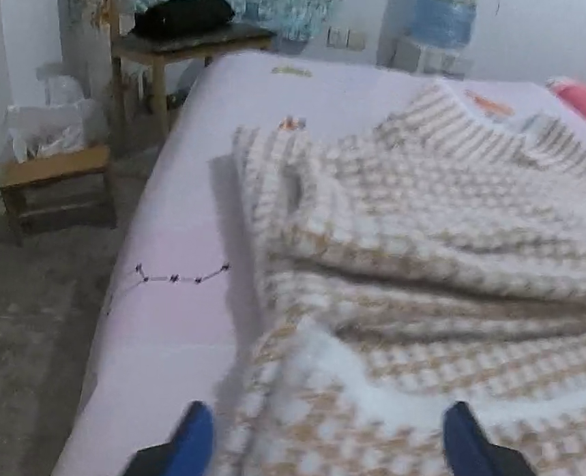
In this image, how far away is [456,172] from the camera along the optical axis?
282 mm

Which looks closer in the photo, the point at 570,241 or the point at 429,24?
the point at 570,241

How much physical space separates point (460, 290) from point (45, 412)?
714mm

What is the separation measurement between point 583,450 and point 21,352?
881mm

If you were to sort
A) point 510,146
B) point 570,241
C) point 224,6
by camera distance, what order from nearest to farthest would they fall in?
point 570,241, point 510,146, point 224,6

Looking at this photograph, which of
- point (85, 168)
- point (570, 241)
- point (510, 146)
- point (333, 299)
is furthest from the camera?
point (85, 168)

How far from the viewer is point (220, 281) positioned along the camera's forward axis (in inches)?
8.74

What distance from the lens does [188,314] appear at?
0.203m

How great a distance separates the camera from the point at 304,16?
157.5 cm

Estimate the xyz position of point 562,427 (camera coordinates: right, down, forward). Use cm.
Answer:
(11.2, 7.5, 13.4)

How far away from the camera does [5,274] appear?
2.774 ft

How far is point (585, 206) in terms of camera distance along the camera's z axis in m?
0.282

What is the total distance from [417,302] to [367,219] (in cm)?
5.3

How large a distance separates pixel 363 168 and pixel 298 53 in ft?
5.347

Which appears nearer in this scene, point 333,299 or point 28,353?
point 333,299

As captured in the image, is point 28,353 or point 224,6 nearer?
point 28,353

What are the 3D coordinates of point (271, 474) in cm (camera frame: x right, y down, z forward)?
(-0.8, 7.6, 12.0)

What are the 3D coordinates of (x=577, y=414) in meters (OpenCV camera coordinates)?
(0.122, 0.071, 0.138)

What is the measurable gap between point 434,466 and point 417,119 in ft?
0.979

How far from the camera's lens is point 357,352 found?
17.9 centimetres

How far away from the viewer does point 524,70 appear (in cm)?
166.9

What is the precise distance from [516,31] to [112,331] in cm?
200.8

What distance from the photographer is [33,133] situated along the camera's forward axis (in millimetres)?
1129
